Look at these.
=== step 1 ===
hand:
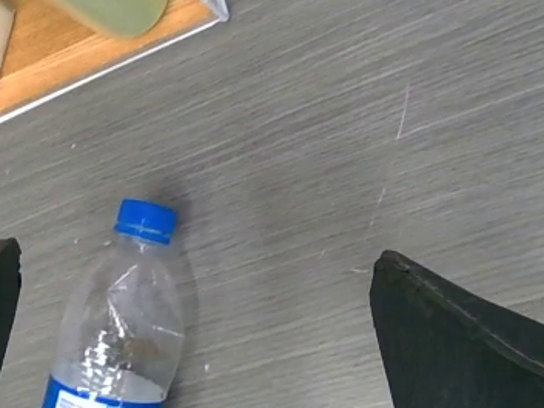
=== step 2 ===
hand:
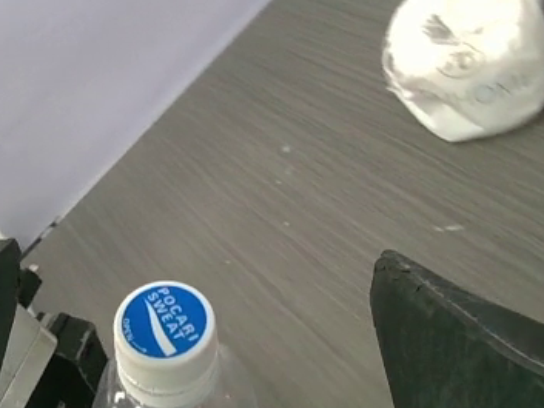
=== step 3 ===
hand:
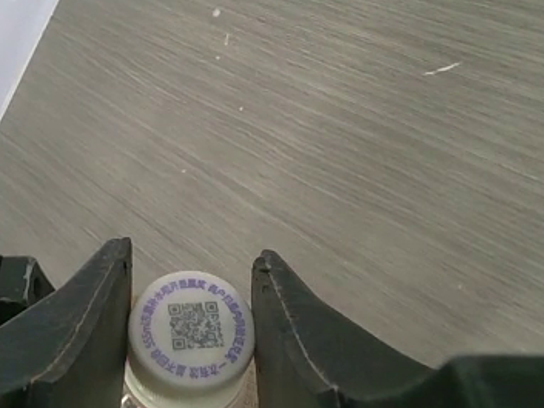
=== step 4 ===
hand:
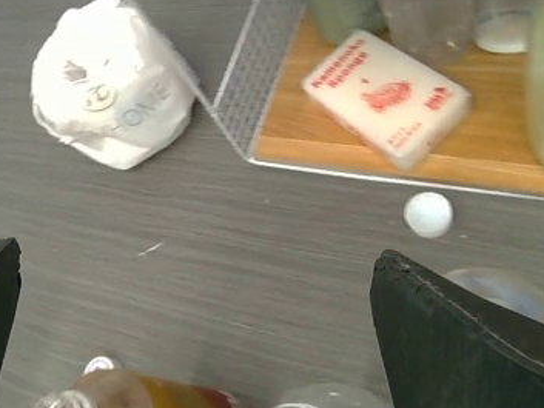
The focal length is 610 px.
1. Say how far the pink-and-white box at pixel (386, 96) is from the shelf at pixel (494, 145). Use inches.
3.3
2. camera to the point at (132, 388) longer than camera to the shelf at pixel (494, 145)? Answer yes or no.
No
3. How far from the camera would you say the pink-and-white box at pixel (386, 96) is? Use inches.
18.0
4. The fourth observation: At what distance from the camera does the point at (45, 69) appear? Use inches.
20.6
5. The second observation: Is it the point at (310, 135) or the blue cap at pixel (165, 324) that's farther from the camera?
point at (310, 135)
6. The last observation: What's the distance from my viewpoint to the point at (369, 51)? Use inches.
18.9
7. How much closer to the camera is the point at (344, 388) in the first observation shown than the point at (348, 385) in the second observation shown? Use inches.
8.0
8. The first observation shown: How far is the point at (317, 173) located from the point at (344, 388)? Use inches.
4.2
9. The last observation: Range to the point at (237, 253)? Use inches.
19.4
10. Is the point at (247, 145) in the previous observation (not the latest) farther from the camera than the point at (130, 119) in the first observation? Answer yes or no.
Yes
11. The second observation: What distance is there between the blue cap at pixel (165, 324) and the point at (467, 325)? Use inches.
3.8
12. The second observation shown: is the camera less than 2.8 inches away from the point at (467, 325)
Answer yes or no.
No
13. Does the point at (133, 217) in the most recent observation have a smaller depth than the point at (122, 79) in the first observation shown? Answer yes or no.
No
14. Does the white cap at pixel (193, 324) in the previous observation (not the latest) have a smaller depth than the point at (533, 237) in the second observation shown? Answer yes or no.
Yes
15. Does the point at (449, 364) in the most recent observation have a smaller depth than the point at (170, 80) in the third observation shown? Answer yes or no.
Yes
